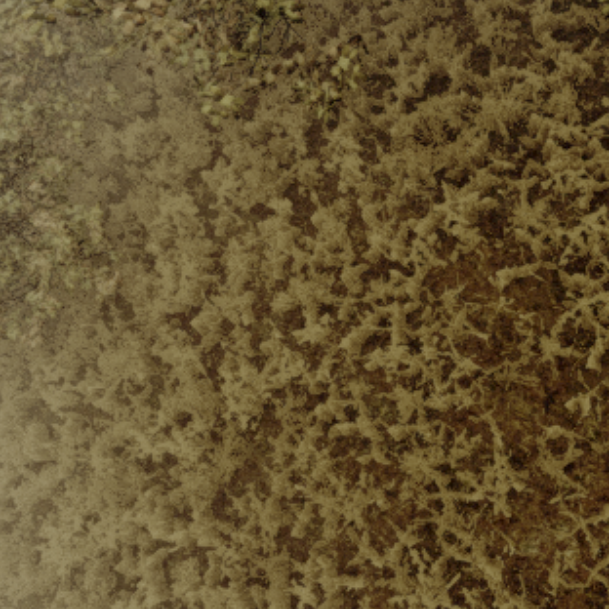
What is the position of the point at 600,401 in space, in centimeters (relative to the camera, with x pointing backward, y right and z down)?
(-611, 258, 77)

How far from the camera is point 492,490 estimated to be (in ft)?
20.0

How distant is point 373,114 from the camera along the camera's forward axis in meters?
7.19

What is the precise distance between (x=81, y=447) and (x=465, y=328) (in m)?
5.04

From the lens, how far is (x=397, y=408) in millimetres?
6196

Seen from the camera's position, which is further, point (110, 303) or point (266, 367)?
point (110, 303)

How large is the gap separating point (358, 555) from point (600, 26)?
5957 mm

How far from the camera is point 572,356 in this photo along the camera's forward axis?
6269 millimetres

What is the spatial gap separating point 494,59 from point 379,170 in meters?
1.78

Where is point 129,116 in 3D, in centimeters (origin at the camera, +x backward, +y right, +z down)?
(-928, -277, -298)

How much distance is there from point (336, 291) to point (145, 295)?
2614mm

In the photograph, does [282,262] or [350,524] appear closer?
[350,524]

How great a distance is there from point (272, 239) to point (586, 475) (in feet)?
12.8

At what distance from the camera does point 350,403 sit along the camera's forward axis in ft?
22.5

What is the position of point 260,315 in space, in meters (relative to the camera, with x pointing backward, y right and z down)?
(-7.75, -0.56, 0.08)

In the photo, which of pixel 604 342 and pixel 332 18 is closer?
pixel 604 342

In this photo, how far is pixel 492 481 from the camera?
6269 mm

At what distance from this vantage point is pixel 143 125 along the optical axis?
930 cm

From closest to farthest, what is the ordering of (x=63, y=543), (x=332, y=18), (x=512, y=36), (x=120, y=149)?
(x=512, y=36) → (x=63, y=543) → (x=332, y=18) → (x=120, y=149)

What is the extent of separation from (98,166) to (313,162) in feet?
12.8

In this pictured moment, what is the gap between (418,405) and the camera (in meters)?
6.39

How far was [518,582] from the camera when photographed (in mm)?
6139

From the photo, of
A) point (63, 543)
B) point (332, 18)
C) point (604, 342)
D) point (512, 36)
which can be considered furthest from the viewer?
point (332, 18)
